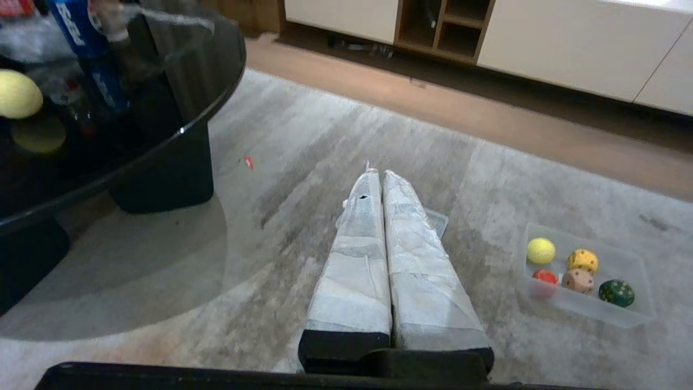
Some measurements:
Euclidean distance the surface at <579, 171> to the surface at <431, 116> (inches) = 21.3
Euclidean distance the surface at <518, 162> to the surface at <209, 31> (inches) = 39.6
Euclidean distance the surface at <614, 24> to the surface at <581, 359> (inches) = 43.0
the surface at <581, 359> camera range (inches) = 28.9
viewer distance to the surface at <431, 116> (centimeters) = 136.8
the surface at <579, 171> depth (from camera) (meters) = 1.165
